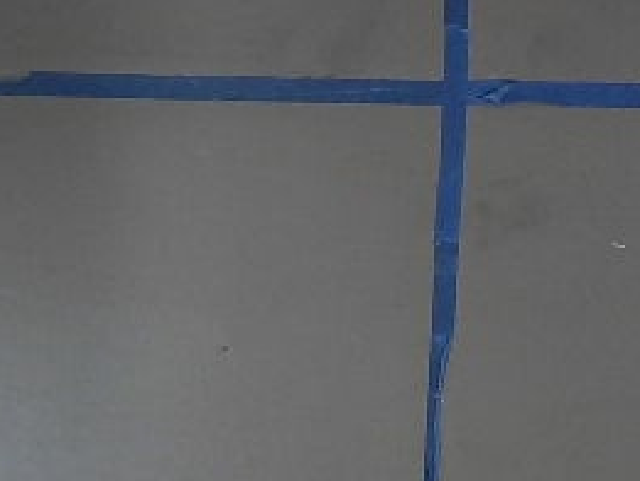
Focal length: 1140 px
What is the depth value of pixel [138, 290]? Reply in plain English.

Pixel [138, 290] has a depth from the camera of 0.479 metres.

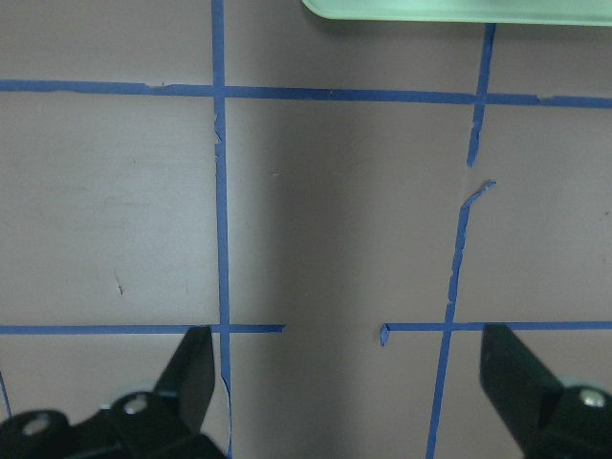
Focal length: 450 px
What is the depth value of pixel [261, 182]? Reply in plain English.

Pixel [261, 182] has a depth from the camera of 0.422 metres.

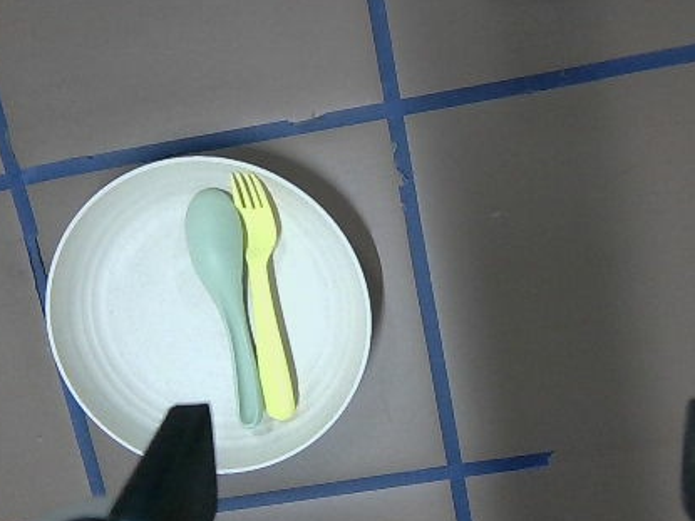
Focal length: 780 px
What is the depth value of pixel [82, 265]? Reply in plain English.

Pixel [82, 265] has a depth from the camera of 0.490 metres.

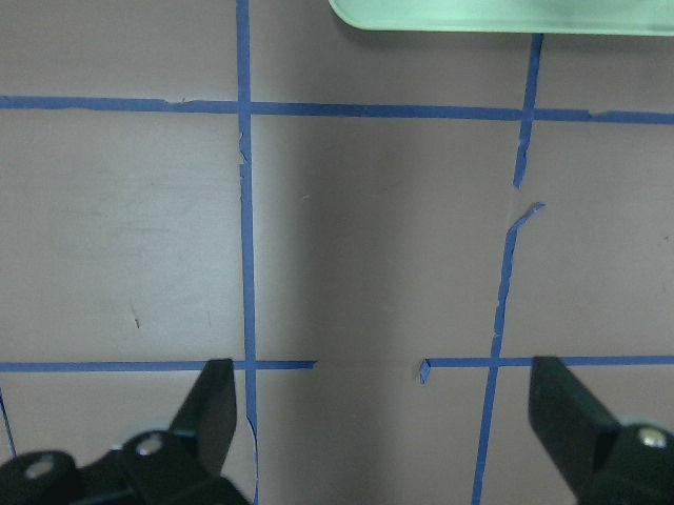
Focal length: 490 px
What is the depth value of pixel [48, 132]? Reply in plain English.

Pixel [48, 132] has a depth from the camera of 0.395 metres.

